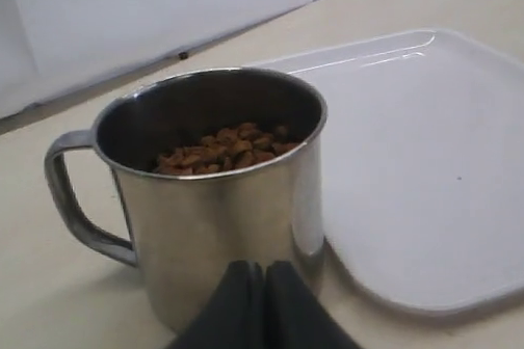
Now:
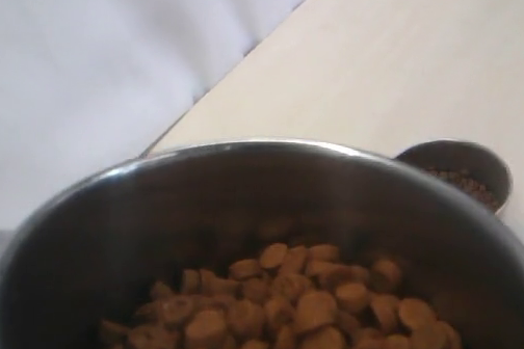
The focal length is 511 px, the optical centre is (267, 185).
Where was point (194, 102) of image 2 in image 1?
[314, 0]
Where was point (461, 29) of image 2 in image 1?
out of view
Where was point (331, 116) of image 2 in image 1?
[489, 21]
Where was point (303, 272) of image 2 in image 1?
moved
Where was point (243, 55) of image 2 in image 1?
out of view
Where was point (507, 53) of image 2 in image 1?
out of view
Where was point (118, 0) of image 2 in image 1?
out of view
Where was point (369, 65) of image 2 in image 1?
out of view
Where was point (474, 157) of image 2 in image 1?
out of view
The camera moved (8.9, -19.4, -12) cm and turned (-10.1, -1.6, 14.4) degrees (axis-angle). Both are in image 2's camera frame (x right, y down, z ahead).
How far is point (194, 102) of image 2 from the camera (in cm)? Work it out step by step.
Same point in image 1: (314, 0)
Lens distortion: small
Corrected for the turn = (314, 0) rotated by (10.1, 1.6, -14.4) degrees = (269, -118)
Shift in y = -118 - 102 = -220 px
Pixels from centre = -118 - 185 = -303 px
Depth = (focal length * move down - pixels from centre * move ahead) / shift = (511 * (-19.4) - (-303) * (-12)) / (-220) = (-9913.4 - 3636) / (-220) = -13549.4 / (-220) = 61.6 cm
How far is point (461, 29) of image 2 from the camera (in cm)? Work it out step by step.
Same point in image 1: out of view, so can't triangulate
Estimated depth: about 56.8 cm
